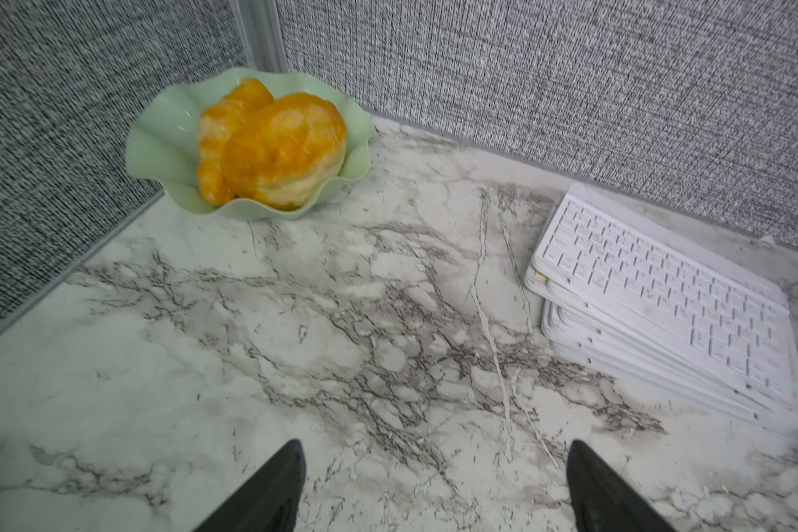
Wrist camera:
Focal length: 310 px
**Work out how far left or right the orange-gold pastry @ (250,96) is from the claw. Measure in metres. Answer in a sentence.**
My estimate is 0.173 metres left.

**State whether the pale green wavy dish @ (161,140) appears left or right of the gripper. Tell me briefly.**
Left.

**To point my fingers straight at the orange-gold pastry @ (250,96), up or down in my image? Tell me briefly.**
Needs to go up.

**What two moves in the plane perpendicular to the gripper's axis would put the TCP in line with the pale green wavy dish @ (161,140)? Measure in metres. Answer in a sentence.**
Go 0.258 metres left and 0.066 metres up.

